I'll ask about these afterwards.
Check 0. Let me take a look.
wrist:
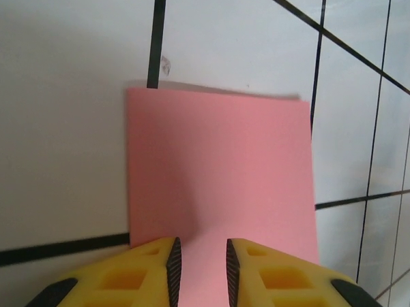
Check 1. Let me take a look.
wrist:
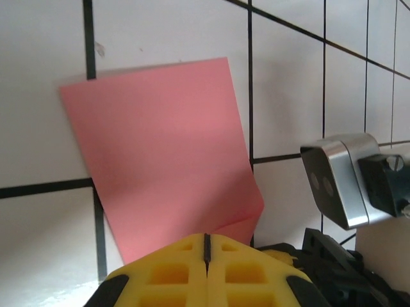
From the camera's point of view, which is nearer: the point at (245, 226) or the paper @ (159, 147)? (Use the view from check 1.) paper @ (159, 147)
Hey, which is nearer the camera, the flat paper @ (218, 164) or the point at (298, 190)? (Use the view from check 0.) flat paper @ (218, 164)
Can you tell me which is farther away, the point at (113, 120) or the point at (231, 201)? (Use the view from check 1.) point at (231, 201)
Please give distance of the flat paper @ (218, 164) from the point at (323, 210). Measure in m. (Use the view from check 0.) 0.098
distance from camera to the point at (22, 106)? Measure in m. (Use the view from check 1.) 0.091
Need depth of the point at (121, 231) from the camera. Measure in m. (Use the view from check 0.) 0.082
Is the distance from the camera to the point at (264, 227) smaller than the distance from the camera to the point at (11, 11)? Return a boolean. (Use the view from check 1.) false
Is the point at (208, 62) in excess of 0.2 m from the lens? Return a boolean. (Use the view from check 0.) false
